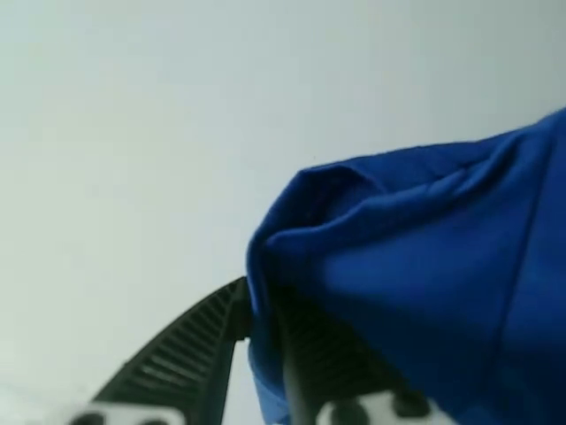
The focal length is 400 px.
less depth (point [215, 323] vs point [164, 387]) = point [164, 387]
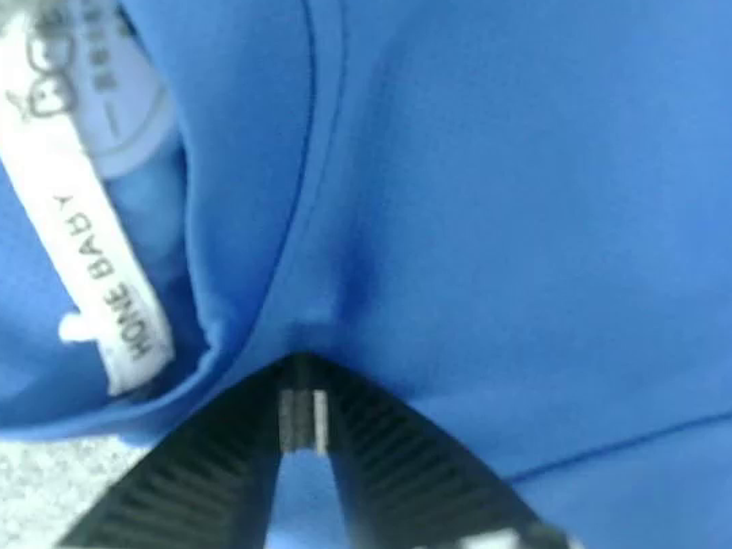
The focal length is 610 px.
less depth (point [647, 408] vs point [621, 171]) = point [621, 171]
